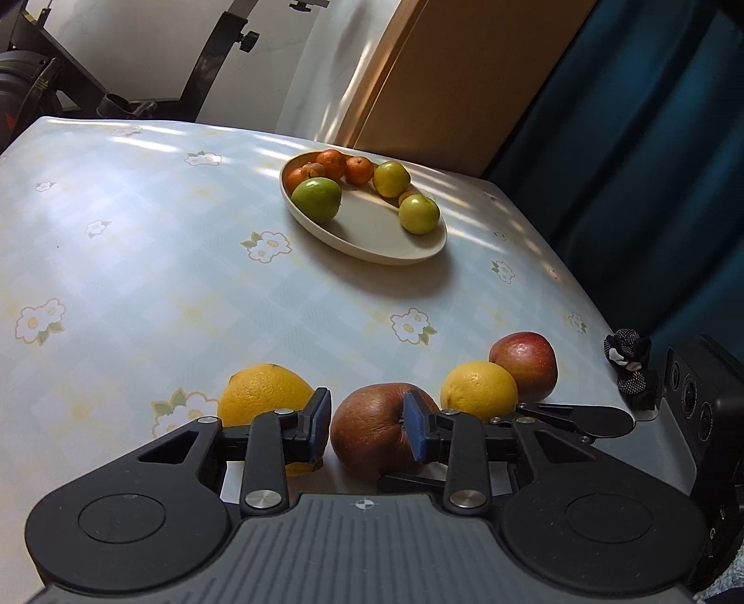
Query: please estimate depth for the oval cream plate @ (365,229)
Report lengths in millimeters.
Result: ~366 millimeters
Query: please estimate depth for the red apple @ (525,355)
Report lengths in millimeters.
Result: ~271 millimeters
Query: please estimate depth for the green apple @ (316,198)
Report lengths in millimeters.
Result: ~311 millimeters
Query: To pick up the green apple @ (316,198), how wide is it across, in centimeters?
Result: ~4 centimeters
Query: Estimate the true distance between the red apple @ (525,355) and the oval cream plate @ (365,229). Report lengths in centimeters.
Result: ~21 centimeters
